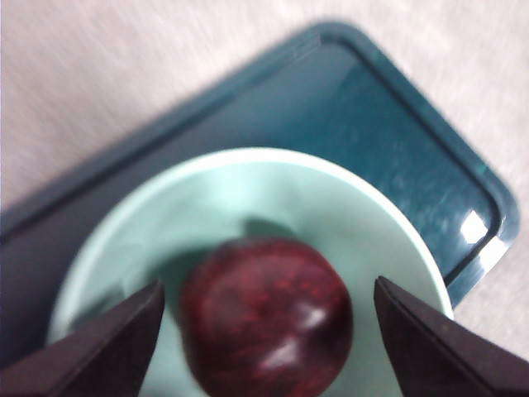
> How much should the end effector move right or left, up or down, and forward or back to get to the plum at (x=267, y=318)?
left by 0.2 cm, down by 0.2 cm, back by 1.2 cm
